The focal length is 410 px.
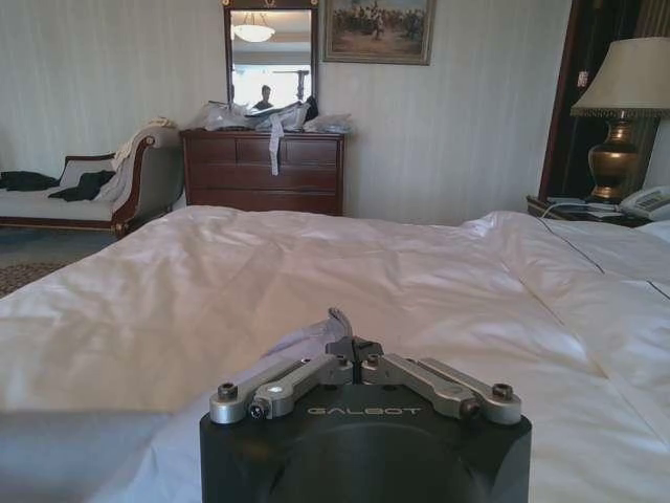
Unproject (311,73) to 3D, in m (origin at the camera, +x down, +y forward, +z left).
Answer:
(-1.390, 3.152, 0.141)

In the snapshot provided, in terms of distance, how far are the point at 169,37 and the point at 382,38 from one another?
65.29 inches

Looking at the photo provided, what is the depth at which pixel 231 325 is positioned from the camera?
68.3 cm

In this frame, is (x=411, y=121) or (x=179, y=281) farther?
(x=411, y=121)

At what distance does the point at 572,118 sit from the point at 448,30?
44.49 inches

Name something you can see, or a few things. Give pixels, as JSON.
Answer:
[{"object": "fabric", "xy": [314, 339]}]

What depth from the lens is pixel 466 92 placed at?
315.6 cm

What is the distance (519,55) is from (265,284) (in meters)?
3.103

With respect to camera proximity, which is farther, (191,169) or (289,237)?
(191,169)

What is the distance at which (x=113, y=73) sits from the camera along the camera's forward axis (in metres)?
3.286

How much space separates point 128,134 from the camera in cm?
342.4

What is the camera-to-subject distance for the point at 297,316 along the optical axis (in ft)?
2.357

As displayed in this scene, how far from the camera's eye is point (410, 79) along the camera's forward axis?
10.352 feet

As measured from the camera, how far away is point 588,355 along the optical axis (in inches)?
24.17

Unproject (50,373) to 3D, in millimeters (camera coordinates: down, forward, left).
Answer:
(157, 531, 365)

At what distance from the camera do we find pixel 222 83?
325.4 centimetres

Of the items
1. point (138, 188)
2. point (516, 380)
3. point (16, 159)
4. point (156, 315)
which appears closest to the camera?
point (516, 380)

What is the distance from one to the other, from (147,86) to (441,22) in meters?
2.355
